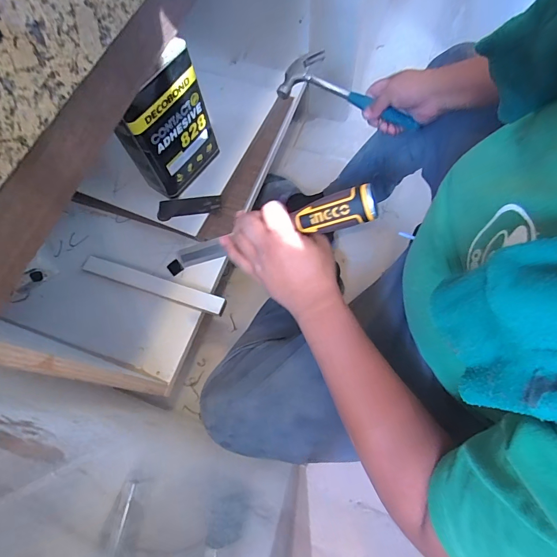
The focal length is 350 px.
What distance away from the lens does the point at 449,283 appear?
22.0cm

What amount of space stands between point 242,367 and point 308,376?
0.094 m

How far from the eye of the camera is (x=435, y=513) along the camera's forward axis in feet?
0.893

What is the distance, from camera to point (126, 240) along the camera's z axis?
2.540 feet

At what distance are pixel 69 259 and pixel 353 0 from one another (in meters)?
1.001

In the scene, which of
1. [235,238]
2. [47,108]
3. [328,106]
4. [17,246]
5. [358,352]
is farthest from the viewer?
[328,106]

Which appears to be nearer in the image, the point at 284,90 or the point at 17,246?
the point at 17,246

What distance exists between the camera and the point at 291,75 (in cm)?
61.2

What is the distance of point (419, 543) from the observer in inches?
11.72

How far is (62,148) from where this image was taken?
29.7 centimetres

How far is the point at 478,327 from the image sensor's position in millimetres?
195

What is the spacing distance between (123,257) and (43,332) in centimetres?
20.8

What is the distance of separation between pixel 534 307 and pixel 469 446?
154 mm

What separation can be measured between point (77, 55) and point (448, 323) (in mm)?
311

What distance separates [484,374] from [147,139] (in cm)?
60.9

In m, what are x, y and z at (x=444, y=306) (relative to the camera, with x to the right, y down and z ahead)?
(0.101, 0.017, 0.214)

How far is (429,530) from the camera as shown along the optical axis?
11.32 inches

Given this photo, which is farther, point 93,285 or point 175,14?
point 93,285

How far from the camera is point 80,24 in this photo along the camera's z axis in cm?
24.5

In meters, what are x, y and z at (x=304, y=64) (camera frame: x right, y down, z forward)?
(0.046, -0.378, 0.618)

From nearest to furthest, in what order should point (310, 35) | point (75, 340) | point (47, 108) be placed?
point (47, 108) < point (75, 340) < point (310, 35)

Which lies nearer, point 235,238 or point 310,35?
point 235,238

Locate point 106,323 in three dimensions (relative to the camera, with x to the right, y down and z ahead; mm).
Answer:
(-345, 91, 701)
